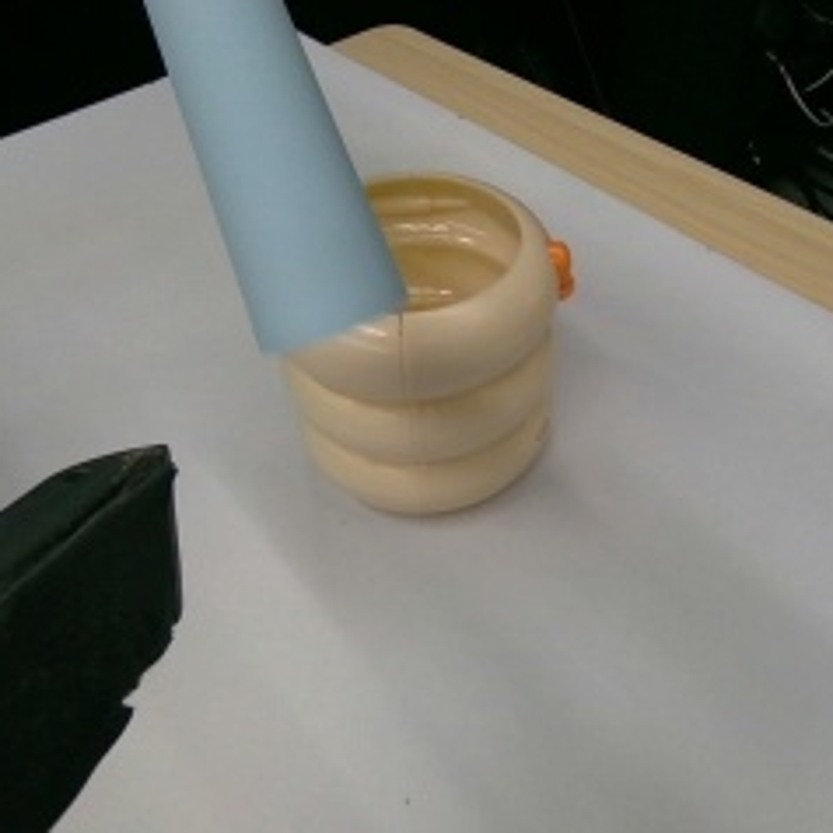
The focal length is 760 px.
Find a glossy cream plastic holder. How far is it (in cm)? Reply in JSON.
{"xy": [425, 390], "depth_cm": 24.4}
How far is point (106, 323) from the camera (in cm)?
38.6
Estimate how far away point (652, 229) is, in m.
0.42
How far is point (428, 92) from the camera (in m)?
0.57
